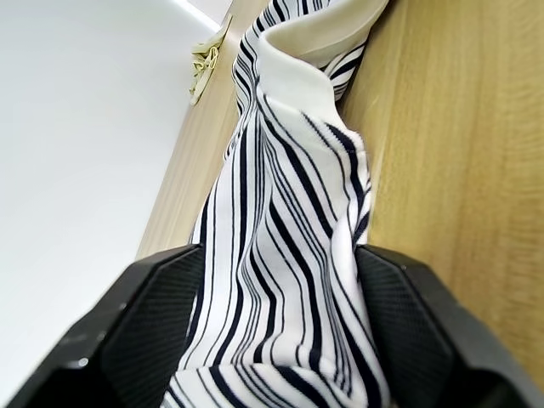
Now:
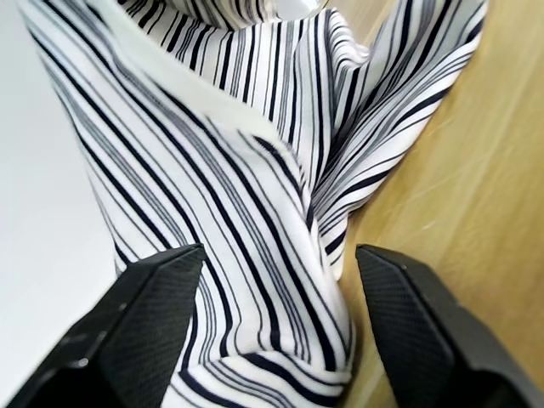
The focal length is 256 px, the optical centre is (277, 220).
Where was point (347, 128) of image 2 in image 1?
moved
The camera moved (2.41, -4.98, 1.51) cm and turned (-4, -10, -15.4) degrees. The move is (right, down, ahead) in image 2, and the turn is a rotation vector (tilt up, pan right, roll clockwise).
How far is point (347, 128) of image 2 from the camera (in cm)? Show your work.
Same point in image 1: it moved, so can't triangulate
Estimated depth ≈ 15.0 cm
